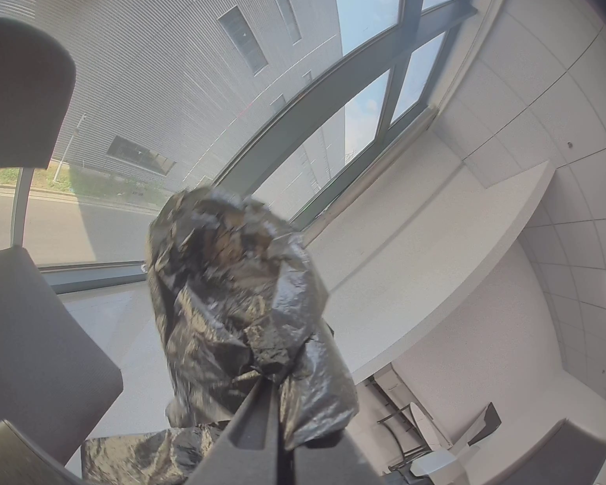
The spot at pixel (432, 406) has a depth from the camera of 197 cm.
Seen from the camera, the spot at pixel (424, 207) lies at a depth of 233 cm.
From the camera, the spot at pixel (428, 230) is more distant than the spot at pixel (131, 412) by 189 cm.
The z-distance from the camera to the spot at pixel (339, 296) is 250 cm.
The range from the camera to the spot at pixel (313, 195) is 227 cm.
